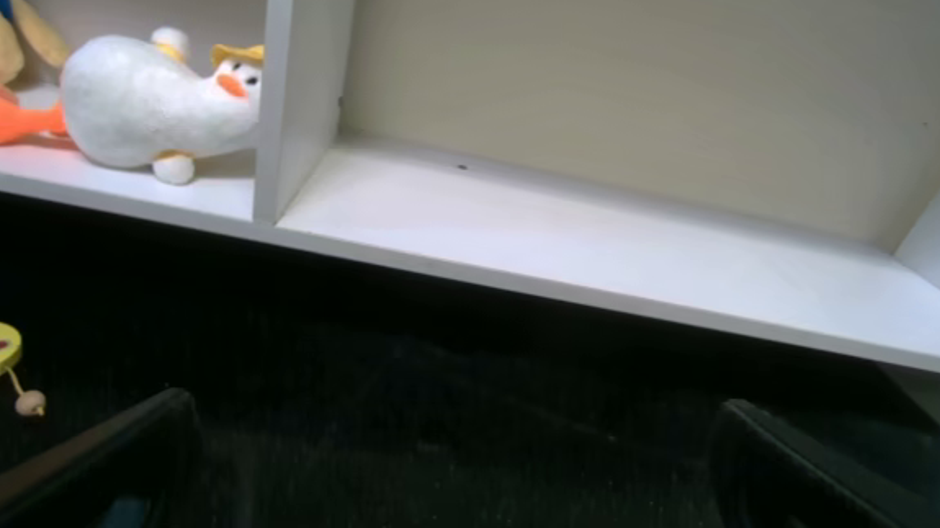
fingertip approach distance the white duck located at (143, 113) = 20.7 cm
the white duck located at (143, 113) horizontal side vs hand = left
